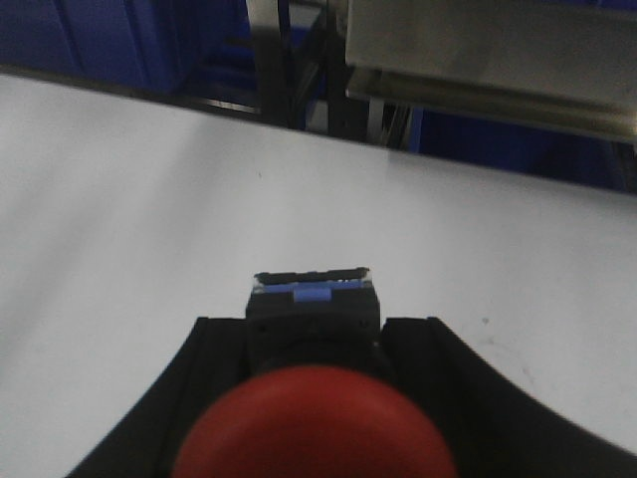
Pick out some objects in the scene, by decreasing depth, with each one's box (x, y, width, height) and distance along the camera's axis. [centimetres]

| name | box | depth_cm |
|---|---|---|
| blue plastic crate | [0, 0, 245, 92] | 61.1 |
| metal shelf | [346, 0, 291, 141] | 38.7 |

